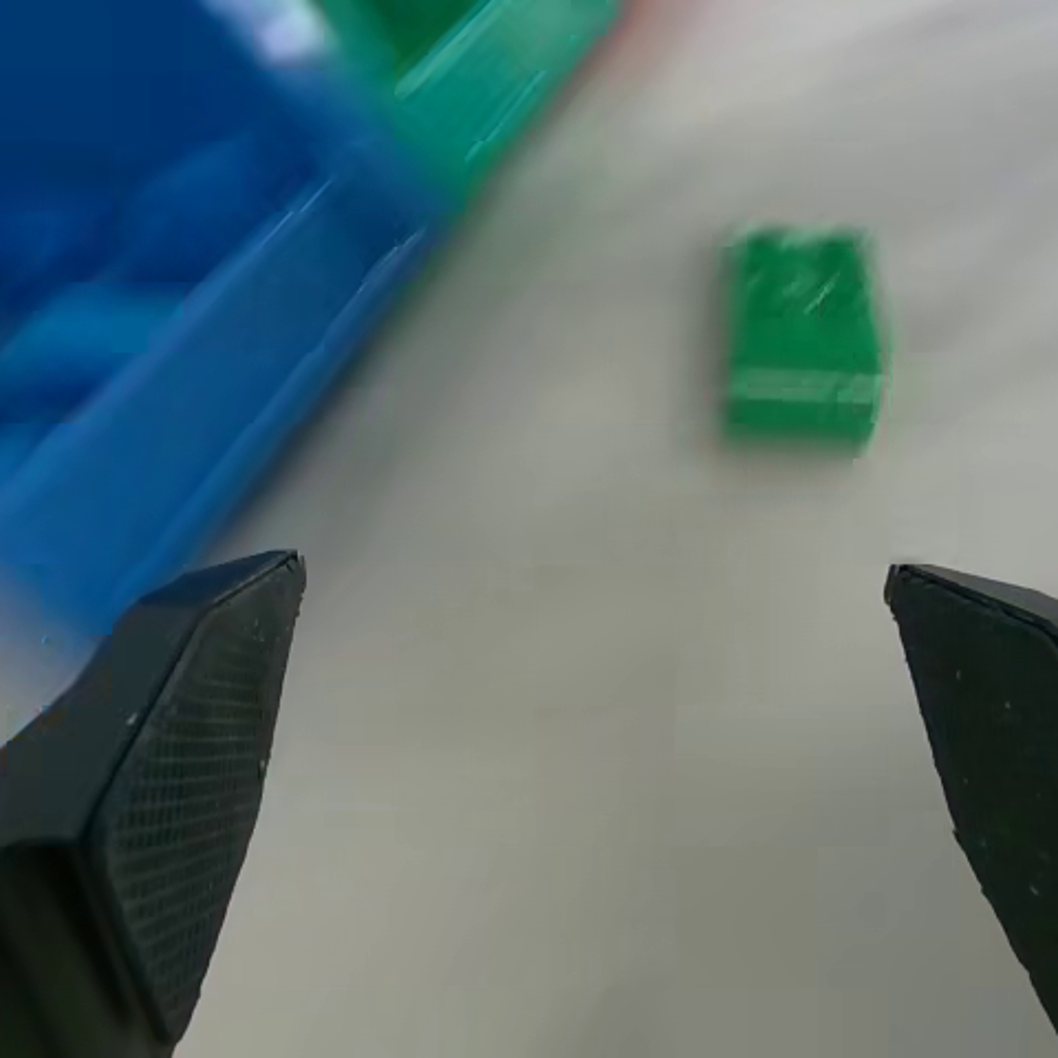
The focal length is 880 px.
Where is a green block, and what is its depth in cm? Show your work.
Pixel: (807, 347)
Endpoints: (732, 333), (880, 338)
Size in the image = sqrt((880 - 732)^2 + (338 - 333)^2) = 148 px
Physical size: about 3.1 cm
Distance = focal length * physical size / size in the image = 880 * 3.1 / 148 = 18.4 cm
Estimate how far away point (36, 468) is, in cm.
13.9
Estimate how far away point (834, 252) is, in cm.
20.8
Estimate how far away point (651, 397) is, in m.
0.196
